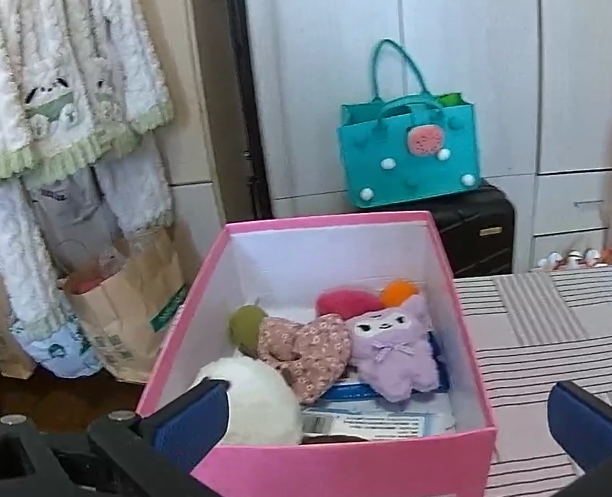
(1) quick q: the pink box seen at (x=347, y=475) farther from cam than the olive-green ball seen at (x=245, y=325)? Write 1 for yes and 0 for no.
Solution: 0
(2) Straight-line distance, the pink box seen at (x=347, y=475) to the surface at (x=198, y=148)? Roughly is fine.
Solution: Best guess: 120cm.
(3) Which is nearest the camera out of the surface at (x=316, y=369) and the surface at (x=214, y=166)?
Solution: That would be the surface at (x=316, y=369).
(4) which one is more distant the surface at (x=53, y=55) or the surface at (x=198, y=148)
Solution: I'd go with the surface at (x=198, y=148).
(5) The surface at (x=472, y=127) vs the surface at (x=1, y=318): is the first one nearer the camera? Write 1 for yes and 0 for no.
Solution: 1
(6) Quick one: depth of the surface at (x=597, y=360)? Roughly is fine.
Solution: It's 40cm away.
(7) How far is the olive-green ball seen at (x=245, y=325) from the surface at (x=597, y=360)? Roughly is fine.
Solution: I get 34cm.
